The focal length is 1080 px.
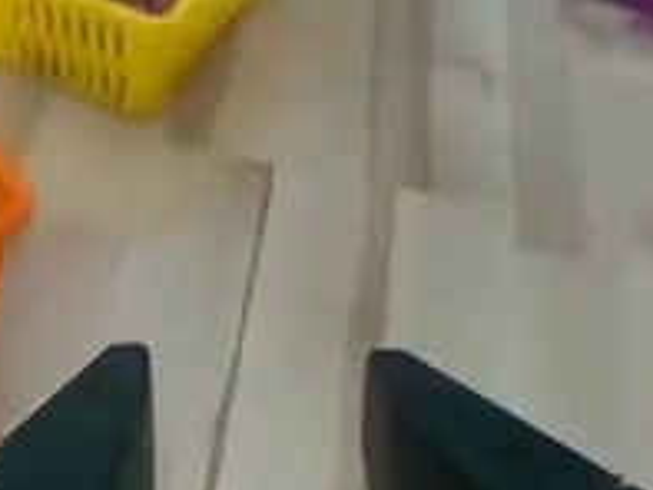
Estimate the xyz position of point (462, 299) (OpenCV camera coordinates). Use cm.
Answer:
(4.3, 1.8, 36.9)

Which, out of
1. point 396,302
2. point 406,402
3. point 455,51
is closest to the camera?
point 406,402

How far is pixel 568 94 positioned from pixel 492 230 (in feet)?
0.31

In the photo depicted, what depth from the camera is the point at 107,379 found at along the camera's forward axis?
0.10 metres

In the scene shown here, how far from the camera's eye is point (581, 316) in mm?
373

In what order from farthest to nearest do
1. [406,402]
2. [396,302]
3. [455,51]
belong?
[455,51], [396,302], [406,402]

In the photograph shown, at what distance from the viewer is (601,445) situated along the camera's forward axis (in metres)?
0.34

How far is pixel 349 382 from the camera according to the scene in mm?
337

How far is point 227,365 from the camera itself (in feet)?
1.09

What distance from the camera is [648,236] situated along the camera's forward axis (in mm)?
405

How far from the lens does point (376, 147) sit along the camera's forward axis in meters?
0.41

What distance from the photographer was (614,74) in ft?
1.55

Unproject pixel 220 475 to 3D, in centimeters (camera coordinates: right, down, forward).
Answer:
(-3.1, 6.5, 30.6)

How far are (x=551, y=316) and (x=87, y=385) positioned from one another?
0.29 metres

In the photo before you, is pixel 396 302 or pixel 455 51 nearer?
pixel 396 302

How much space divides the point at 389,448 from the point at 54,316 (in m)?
0.25

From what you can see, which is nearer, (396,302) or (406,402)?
(406,402)

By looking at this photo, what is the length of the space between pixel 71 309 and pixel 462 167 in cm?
16.1

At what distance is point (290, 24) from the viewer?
0.46m

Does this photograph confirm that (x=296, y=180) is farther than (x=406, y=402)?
Yes

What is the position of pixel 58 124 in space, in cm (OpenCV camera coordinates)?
(-10.2, -4.6, 39.4)

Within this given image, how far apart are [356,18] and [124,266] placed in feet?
0.59

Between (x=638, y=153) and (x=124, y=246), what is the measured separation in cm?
20.7
